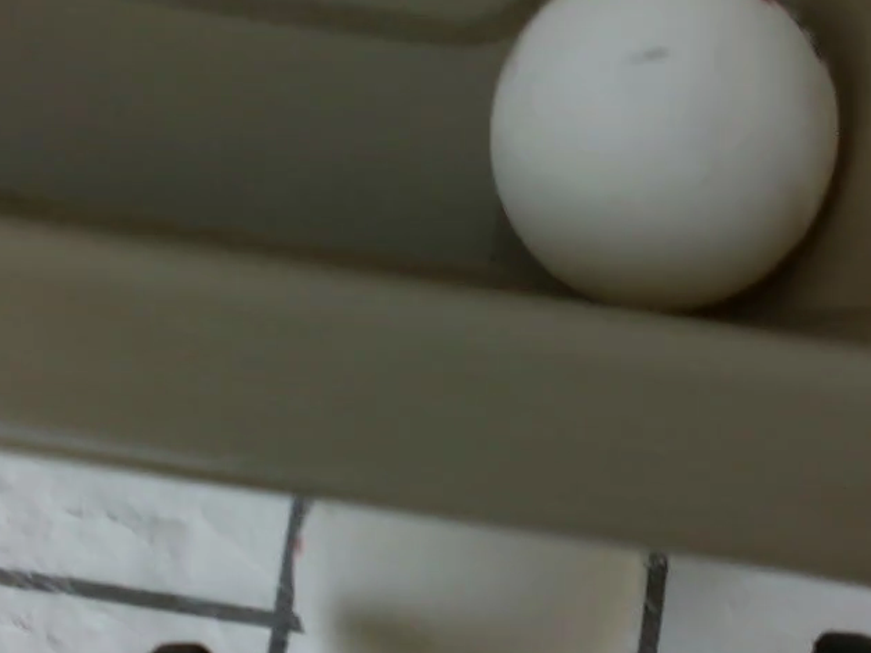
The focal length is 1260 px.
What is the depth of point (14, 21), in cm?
17.3
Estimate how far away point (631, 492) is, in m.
0.079
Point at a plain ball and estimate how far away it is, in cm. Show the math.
Position in the image: (668, 96)
Edge pixels: (545, 264), (779, 4)
Apparent span = √((779 − 545)² + (264 − 4)²) = 350 px
Actual span ≈ 3.8 cm
Distance from the camera = focal length × actual span ÷ apparent span = 1260 × 3.8 ÷ 350 = 13.7 cm
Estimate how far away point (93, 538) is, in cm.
16.8
